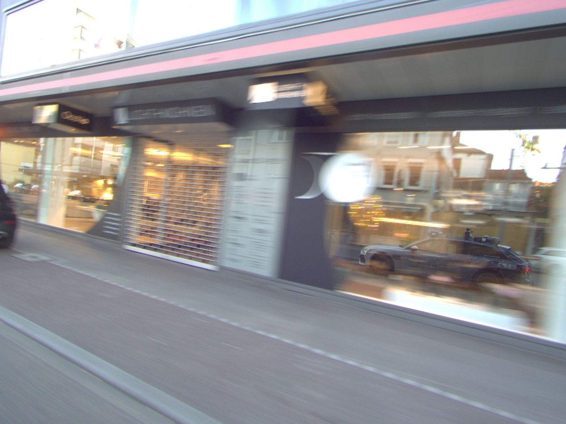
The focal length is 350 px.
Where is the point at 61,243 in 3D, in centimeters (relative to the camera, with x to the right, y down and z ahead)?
(-585, 79, 898)

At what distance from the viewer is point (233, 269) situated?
286 inches

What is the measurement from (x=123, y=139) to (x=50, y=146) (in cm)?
369

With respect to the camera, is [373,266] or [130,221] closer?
[130,221]

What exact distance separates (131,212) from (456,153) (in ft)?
25.7

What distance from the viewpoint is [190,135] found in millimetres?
8183

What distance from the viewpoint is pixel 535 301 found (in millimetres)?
5947

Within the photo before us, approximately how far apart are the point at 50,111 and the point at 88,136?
159 centimetres

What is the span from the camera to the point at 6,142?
13.6 meters

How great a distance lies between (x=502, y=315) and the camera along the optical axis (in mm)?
5453

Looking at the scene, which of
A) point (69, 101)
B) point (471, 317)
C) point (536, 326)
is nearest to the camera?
point (471, 317)

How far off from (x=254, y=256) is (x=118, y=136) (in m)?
5.40

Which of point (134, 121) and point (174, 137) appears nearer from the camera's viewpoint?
point (134, 121)

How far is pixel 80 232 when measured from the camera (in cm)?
1015

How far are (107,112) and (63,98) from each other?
112 cm

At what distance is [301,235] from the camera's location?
21.6 feet

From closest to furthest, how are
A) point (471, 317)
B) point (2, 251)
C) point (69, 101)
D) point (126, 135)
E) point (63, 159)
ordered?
point (471, 317) < point (2, 251) < point (69, 101) < point (126, 135) < point (63, 159)

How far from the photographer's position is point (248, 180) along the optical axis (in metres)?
7.22

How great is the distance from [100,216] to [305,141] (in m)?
7.87

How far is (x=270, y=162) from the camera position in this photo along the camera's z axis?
698 centimetres

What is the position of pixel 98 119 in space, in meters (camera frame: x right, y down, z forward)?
(-5.31, -2.57, 9.97)

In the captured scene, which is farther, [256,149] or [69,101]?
[69,101]

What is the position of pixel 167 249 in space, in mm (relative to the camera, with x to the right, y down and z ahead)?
(-2775, 864, 8272)
